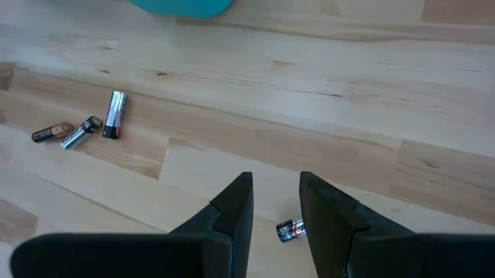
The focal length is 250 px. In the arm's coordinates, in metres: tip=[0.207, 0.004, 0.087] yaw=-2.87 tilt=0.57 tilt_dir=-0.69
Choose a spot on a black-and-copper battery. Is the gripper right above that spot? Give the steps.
Black-and-copper battery: at (119, 96)
Going straight down, the gripper lands at: (306, 176)
Gap right in the image ≈ -0.184 m
Gap up in the image ≈ 0.078 m
Image right, in the arm's axes = (cos(yaw), sin(yaw)) = (cos(-2.87), sin(-2.87)) = (-0.963, -0.268)
Image up, in the arm's axes = (-sin(yaw), cos(yaw)) = (0.268, -0.963)
Move = gap right * image right + gap up * image up = -0.184 * (-0.963, -0.268) + 0.078 * (0.268, -0.963) = (0.198, -0.026) m
New position = tip + move = (0.207, 0.004) + (0.198, -0.026) = (0.405, -0.022) m
Distance to move = sqrt(0.198^2 + (-0.026)^2) = 0.200 m
Lined up (within 0.02 m)? 0.200 >= 0.02, so no
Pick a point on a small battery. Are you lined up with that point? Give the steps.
Small battery: at (93, 123)
Going straight down, the gripper lands at: (306, 176)
Gap right in the image ≈ -0.216 m
Gap up in the image ≈ 0.053 m
Image right, in the arm's axes = (cos(yaw), sin(yaw)) = (cos(-2.87), sin(-2.87)) = (-0.963, -0.268)
Image up, in the arm's axes = (-sin(yaw), cos(yaw)) = (0.268, -0.963)
Move = gap right * image right + gap up * image up = -0.216 * (-0.963, -0.268) + 0.053 * (0.268, -0.963) = (0.222, 0.007) m
New position = tip + move = (0.207, 0.004) + (0.222, 0.007) = (0.429, 0.011) m
Distance to move = sqrt(0.222^2 + 0.007^2) = 0.222 m
Lined up (within 0.02 m)? 0.222 >= 0.02, so no
